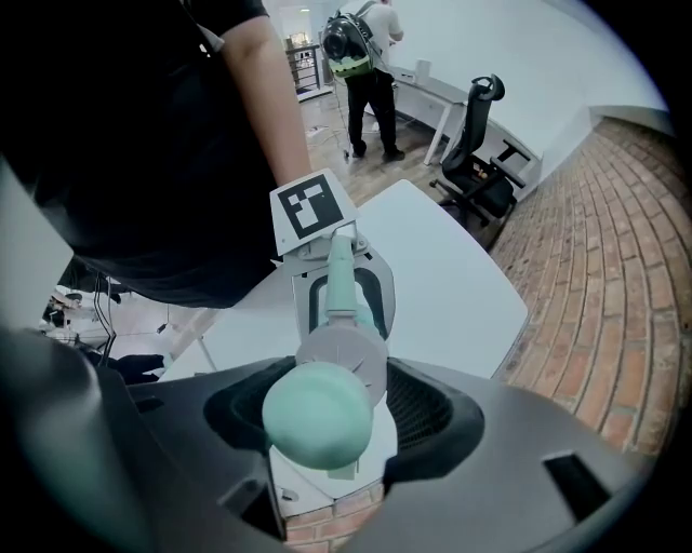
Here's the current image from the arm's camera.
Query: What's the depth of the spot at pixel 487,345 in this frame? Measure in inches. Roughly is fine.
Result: The spot at pixel 487,345 lies at roughly 13 in from the camera.
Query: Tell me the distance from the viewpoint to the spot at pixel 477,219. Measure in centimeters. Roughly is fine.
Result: The estimated depth of the spot at pixel 477,219 from the camera is 125 cm.
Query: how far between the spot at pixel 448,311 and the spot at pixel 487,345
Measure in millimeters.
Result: The distance separating the spot at pixel 448,311 and the spot at pixel 487,345 is roughly 154 mm.
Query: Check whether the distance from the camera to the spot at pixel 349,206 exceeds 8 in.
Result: Nope.
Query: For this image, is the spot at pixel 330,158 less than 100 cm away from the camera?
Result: Nope.
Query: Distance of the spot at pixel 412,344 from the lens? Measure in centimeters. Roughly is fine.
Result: From the viewpoint of this photo, the spot at pixel 412,344 is 35 cm away.
